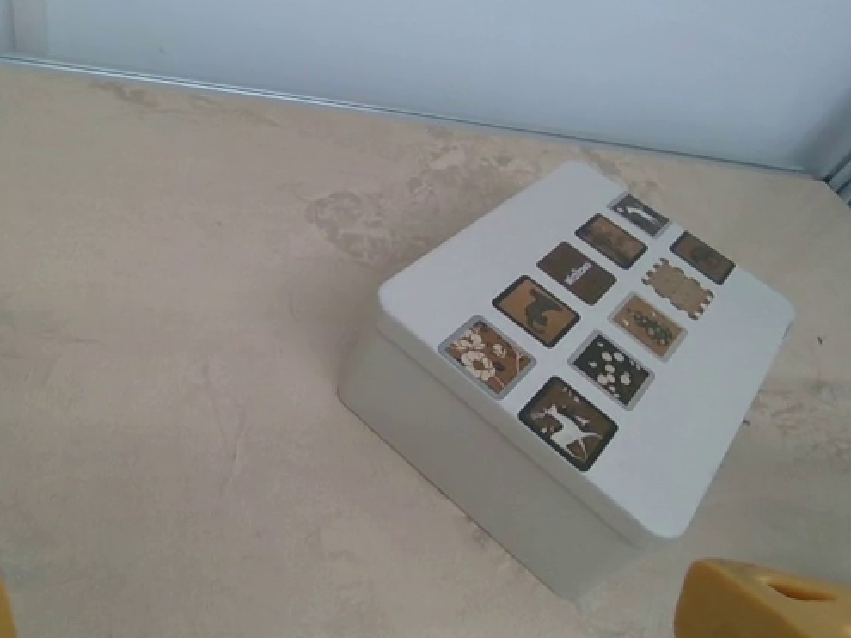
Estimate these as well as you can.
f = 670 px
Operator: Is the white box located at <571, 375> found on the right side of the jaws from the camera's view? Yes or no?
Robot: Yes
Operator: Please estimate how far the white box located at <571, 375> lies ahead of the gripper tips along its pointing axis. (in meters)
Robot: Roughly 0.225 m ahead of the tips.
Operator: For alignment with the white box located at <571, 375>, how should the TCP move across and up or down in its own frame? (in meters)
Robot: Move the gripper 0.117 m right and 0.085 m down.
